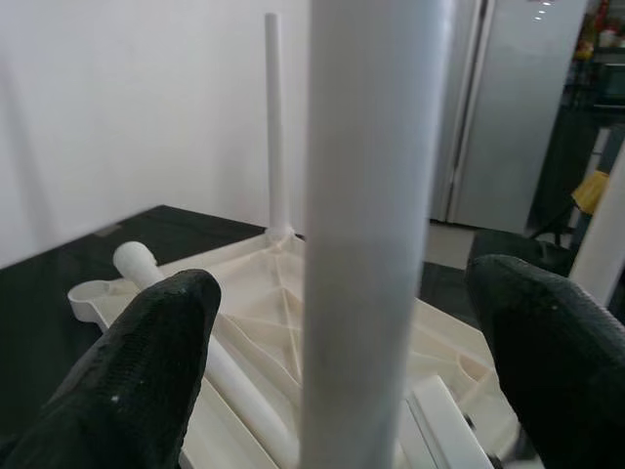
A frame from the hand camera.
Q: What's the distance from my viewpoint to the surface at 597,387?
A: approximately 6.1 cm
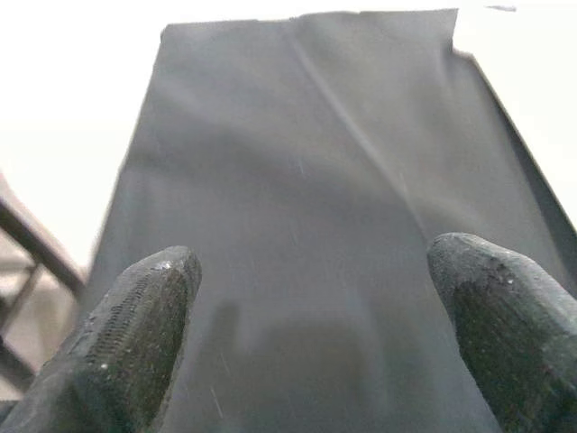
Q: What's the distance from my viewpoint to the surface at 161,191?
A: approximately 25.6 cm
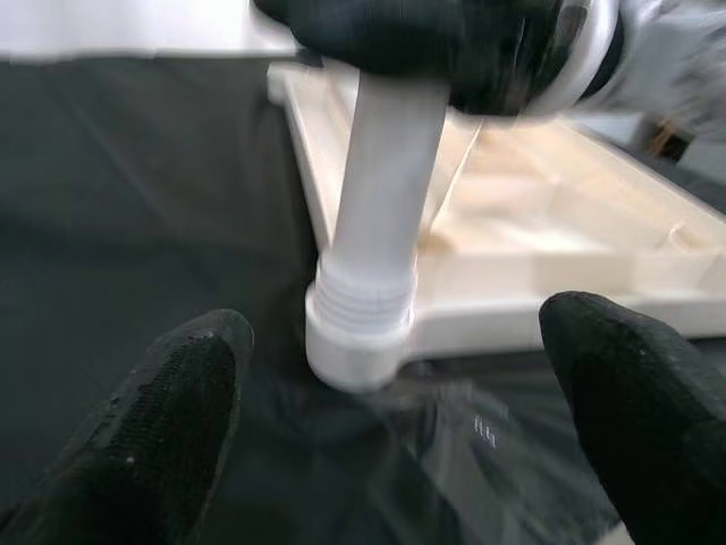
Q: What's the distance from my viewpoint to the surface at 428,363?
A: approximately 24.9 cm
